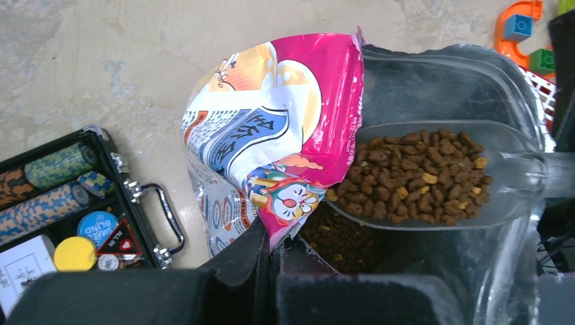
**Question:** Estimate how far from the lens the spot at x=355, y=311 is. Report lengths in m. Tell me briefly.
**Answer:** That's 0.031 m.

**Question:** Depth order question: does the spot at x=321, y=186 come after the spot at x=196, y=61 going away from the camera? (Y/N)
**Answer:** N

**Question:** If I drew a straight line from the spot at x=377, y=158 to the spot at x=261, y=194, how long would it be? Report lengths in m. Tell me briefly.
**Answer:** About 0.073 m.

**Question:** Let me know the depth of the spot at x=377, y=158. Report lengths in m. Tell me briefly.
**Answer:** About 0.153 m.

**Question:** I want the one farther from the camera, the spot at x=98, y=206 or the spot at x=475, y=149. Tell me briefly.
**Answer:** The spot at x=98, y=206 is further away.

**Question:** What is the distance between the camera and the spot at x=261, y=194? Report lengths in m. Tell me briefly.
**Answer:** I'd estimate 0.109 m.

